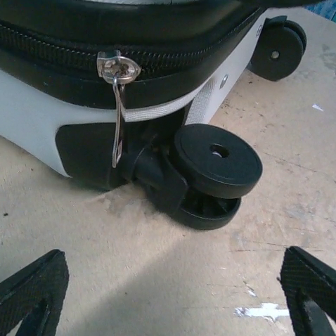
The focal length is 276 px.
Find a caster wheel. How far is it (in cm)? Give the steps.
Pixel: (216, 164)
Endpoints: (178, 132), (252, 188)
Size in pixels = √((252 - 178)² + (188 - 132)²) = 93 px
Actual size ≈ 5.3 cm
Distance = focal length × actual size / size in pixels = 276 × 5.3 / 93 = 15.7 cm
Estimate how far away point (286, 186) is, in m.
0.217
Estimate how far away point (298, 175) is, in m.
0.228
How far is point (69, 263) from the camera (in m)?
0.149
